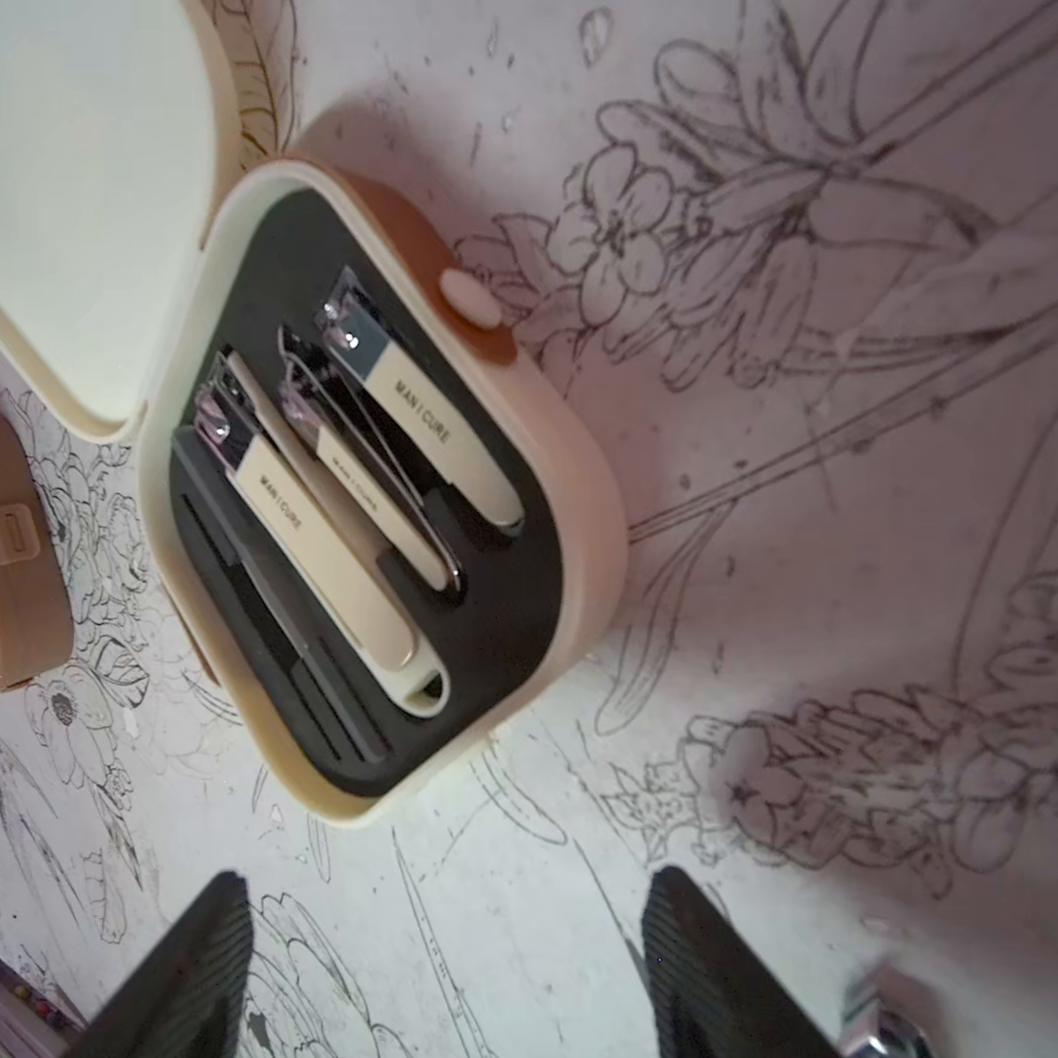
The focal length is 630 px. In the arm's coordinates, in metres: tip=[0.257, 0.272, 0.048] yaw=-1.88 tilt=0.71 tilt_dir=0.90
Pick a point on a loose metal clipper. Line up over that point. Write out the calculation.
Loose metal clipper: at (886, 1050)
Where the gripper would land: (570, 790)
Offset right in the image ≈ 0.055 m
Offset up in the image ≈ -0.017 m
Image right, in the arm's axes = (cos(yaw), sin(yaw)) = (cos(-1.88), sin(-1.88)) = (-0.304, -0.953)
Image up, in the arm's axes = (-sin(yaw), cos(yaw)) = (0.953, -0.304)
Move = offset right × image right + offset up × image up = 0.055 × (-0.304, -0.953) + (-0.017) × (0.953, -0.304) = (-0.033, -0.047) m
Target = tip + move = (0.257, 0.272) + (-0.033, -0.047) = (0.224, 0.225) m
Distance to move = √((-0.033)² + (-0.047)²) = 0.057 m
Lined up before the move (within 0.02 m)? 0.057 ≥ 0.02, so no
